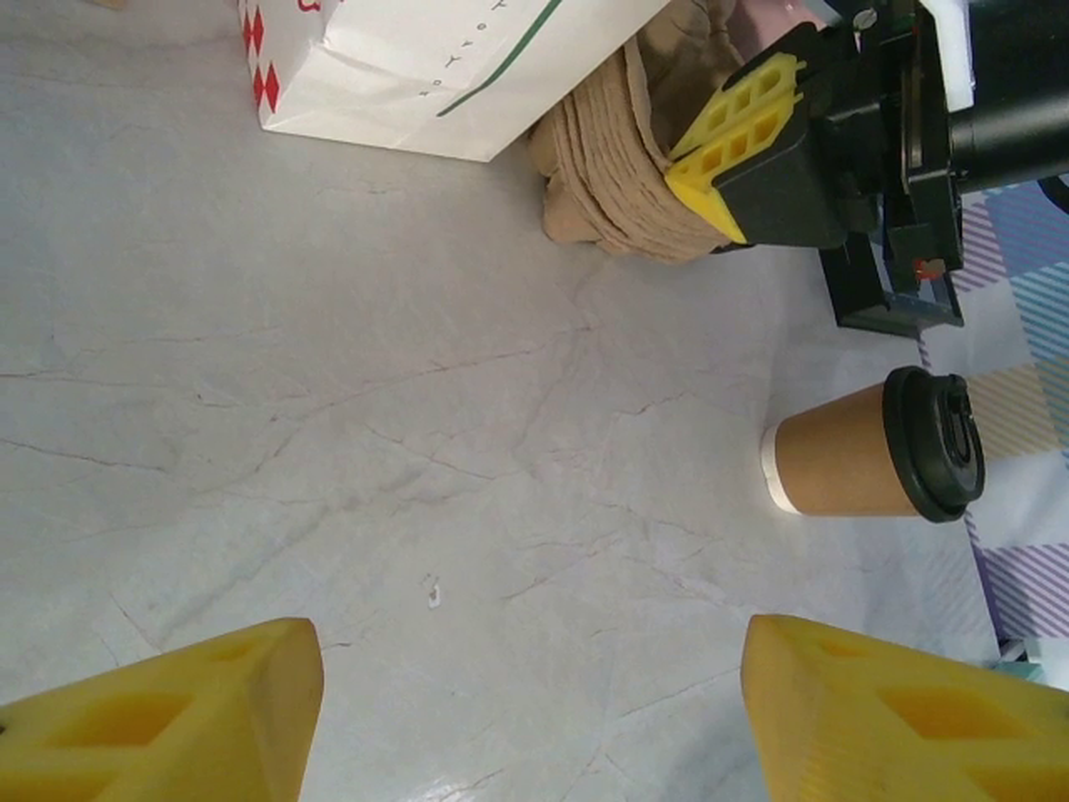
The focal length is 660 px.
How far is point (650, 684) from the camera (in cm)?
31.1
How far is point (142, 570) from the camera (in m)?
0.192
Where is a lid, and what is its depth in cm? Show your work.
Pixel: (932, 438)
Edges: (915, 368), (953, 518)
Size in the image = sqrt((953 - 915)^2 + (518 - 368)^2) = 155 px
Actual size: about 8.5 cm
Depth = focal length * actual size / size in the image = 660 * 8.5 / 155 = 36.2 cm
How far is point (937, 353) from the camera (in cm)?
70.4
